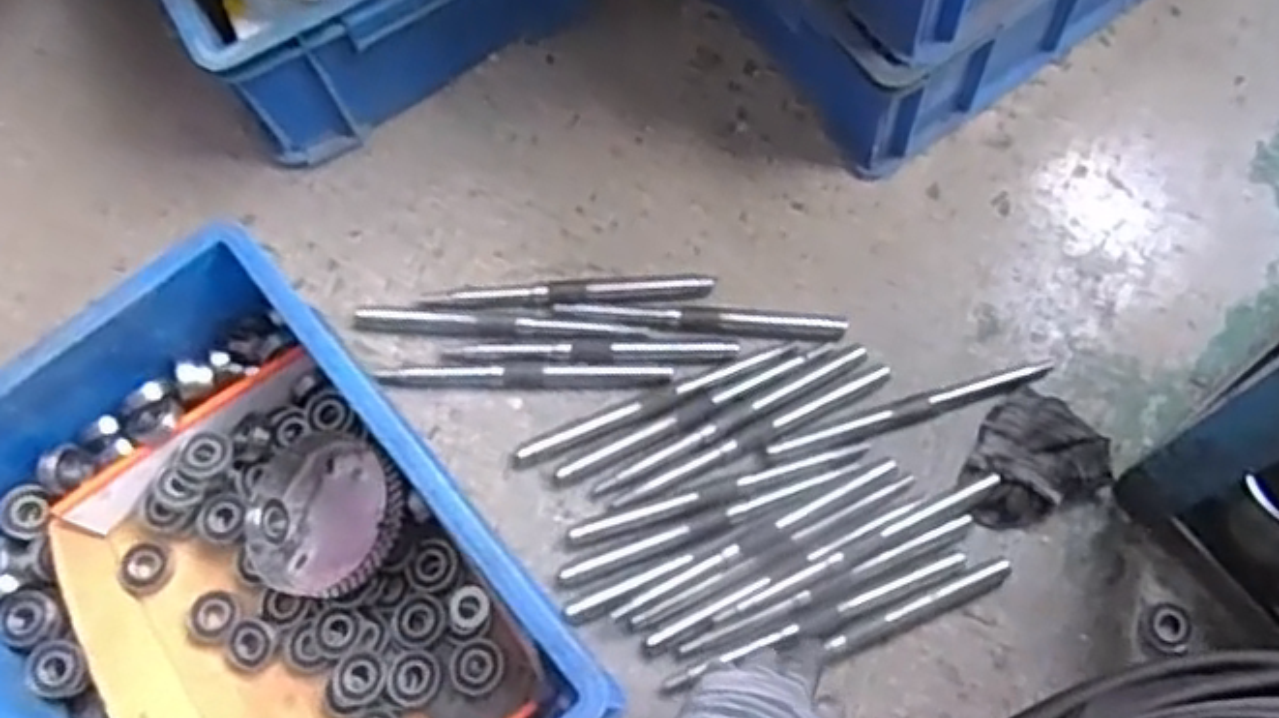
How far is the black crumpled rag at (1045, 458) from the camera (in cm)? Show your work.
Edge pixels: (958, 476), (1112, 476)
Physical size ~ 10.7 cm
Apparent size = 1112 - 958 = 154 px
Focal length ~ 1120 px
Depth = focal length * physical size / apparent size = 1120 * 10.7 / 154 = 77.8 cm
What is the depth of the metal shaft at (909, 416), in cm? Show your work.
Edge pixels: (768, 456), (1050, 365)
Physical size ~ 21.6 cm
Apparent size = sqrt((1050 - 768)**2 + (456 - 365)**2) = 296 px
Depth = focal length * physical size / apparent size = 1120 * 21.6 / 296 = 81.7 cm
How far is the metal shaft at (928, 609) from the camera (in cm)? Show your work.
Edge pixels: (824, 655), (1011, 568)
Physical size ~ 14.1 cm
Apparent size = sqrt((1011 - 824)**2 + (655 - 568)**2) = 206 px
Depth = focal length * physical size / apparent size = 1120 * 14.1 / 206 = 76.7 cm
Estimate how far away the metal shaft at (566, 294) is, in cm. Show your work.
Edge pixels: (428, 296), (714, 287)
Physical size ~ 21.7 cm
Apparent size = sqrt((714 - 428)**2 + (296 - 287)**2) = 286 px
Depth = focal length * physical size / apparent size = 1120 * 21.7 / 286 = 85.0 cm
